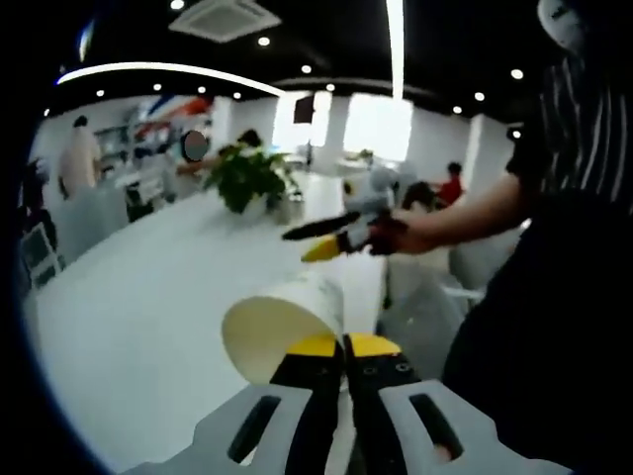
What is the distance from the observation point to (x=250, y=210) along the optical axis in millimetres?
820

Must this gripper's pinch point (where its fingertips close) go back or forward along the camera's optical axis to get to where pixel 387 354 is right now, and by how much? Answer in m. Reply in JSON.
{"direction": "back", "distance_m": 0.039}

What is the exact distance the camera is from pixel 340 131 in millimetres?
4952

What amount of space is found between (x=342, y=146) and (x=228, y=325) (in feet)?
18.44

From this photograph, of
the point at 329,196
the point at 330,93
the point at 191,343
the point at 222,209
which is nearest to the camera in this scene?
the point at 191,343

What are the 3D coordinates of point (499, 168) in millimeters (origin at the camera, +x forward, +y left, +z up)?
(3545, -3687, 1711)

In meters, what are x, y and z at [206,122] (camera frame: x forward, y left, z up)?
(4.114, 3.560, 3.255)

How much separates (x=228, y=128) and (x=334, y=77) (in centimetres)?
339.8

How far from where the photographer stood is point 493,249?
1.16 meters

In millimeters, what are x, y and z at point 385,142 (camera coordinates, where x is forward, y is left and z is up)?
(4833, -1182, 2582)

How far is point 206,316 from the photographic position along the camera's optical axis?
382 mm

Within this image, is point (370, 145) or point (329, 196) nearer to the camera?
point (329, 196)

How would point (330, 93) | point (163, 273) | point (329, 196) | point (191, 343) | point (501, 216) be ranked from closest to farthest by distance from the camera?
point (501, 216)
point (191, 343)
point (163, 273)
point (329, 196)
point (330, 93)

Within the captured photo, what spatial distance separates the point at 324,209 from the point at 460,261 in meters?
0.88

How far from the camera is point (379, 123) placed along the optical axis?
15.355 ft

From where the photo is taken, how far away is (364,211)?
322mm

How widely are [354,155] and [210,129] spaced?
160.24 inches

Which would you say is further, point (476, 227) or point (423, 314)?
point (423, 314)

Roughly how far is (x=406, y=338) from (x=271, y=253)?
478mm

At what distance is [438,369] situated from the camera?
0.24 meters

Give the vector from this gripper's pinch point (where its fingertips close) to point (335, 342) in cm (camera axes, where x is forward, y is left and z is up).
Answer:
(-2.7, -0.1, 0.1)

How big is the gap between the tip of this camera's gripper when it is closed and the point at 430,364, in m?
0.23

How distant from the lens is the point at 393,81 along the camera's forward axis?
3.56 meters

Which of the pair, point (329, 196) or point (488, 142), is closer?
point (329, 196)

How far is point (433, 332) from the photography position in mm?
299

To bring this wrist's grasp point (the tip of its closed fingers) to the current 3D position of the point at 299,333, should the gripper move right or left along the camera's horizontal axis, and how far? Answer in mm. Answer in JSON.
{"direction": "left", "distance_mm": 18}

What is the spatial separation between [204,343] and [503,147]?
5.60 meters
